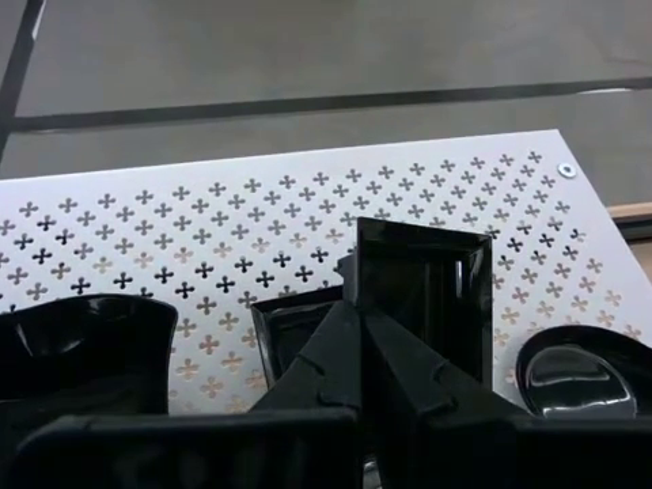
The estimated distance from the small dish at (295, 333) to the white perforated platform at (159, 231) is 78 millimetres.
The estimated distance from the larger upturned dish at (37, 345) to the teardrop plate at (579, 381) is 183 millimetres.
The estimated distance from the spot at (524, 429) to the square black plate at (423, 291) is 87 millimetres.
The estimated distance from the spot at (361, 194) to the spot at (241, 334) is 84 millimetres.
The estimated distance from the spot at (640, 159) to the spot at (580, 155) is 230 millimetres.
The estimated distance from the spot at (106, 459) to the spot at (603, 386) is 173 millimetres.
